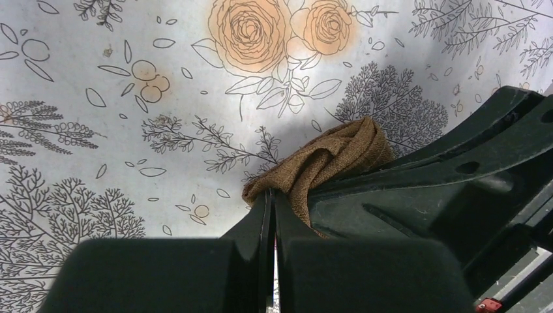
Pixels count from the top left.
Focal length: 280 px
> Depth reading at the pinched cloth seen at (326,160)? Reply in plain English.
About 14.2 cm from the camera.
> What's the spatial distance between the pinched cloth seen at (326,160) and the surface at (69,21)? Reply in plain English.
Looks like 12.2 cm.
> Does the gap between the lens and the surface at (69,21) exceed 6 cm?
yes
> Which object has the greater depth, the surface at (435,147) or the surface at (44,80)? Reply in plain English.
The surface at (435,147), by depth.
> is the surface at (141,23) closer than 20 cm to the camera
yes
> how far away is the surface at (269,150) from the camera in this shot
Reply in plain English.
14.9 cm from the camera.
